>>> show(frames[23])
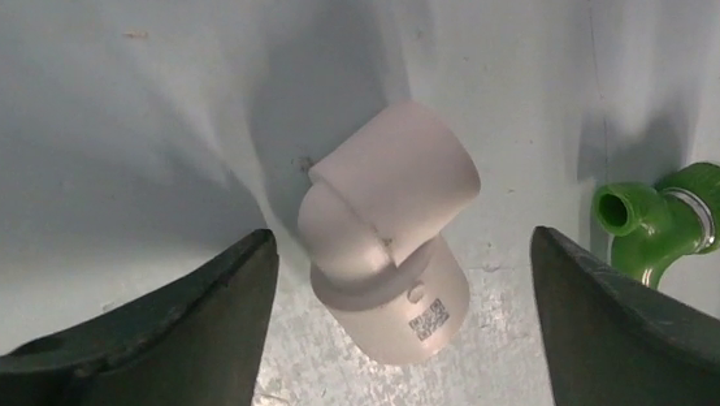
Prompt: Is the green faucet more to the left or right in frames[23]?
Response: right

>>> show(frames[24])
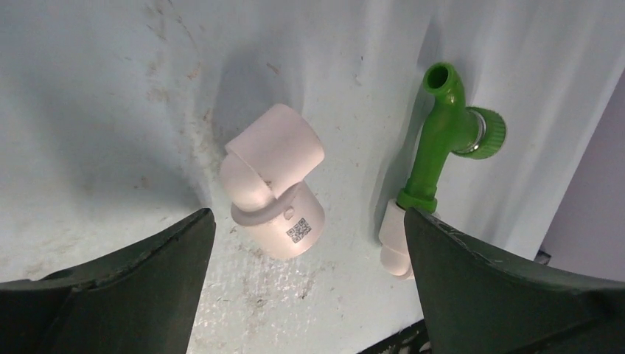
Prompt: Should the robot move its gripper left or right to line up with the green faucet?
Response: right

